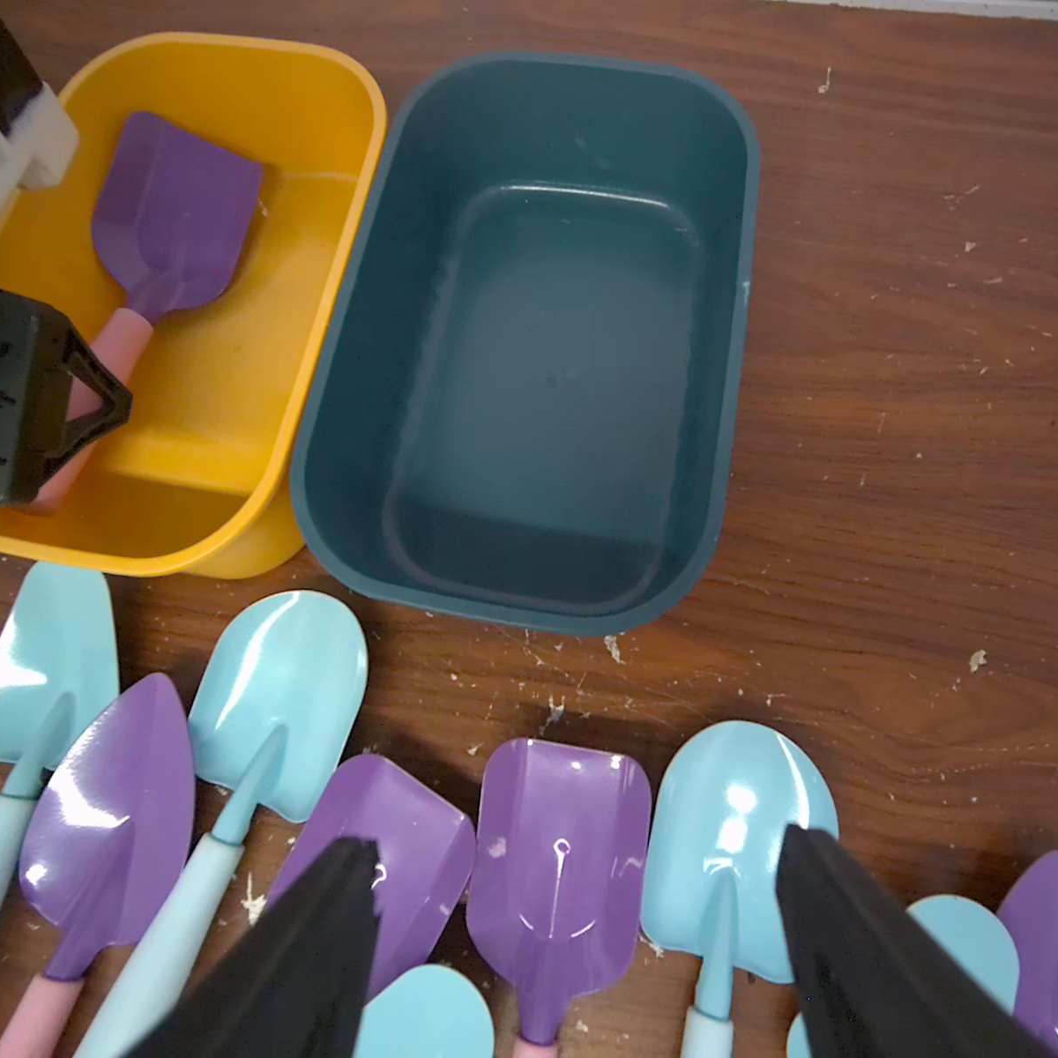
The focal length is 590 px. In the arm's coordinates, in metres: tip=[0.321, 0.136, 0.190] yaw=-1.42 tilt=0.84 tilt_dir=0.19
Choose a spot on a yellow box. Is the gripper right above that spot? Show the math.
Yellow box: pixel (182, 490)
Going straight down, the gripper lands at: (584, 818)
Gap right in the image ~ -0.207 m
Gap up in the image ~ 0.143 m
Image right, in the arm's axes = (cos(yaw), sin(yaw)) = (cos(-1.42), sin(-1.42)) = (0.150, -0.989)
Image up, in the arm's axes = (-sin(yaw), cos(yaw)) = (0.989, 0.150)
Move = gap right * image right + gap up * image up = -0.207 * (0.150, -0.989) + 0.143 * (0.989, 0.150) = (0.110, 0.226) m
Target = tip + move = (0.321, 0.136) + (0.110, 0.226) = (0.431, 0.362) m
Distance to move = sqrt(0.110**2 + 0.226**2) = 0.251 m
Lined up (within 0.02 m)? 0.251 >= 0.02, so no
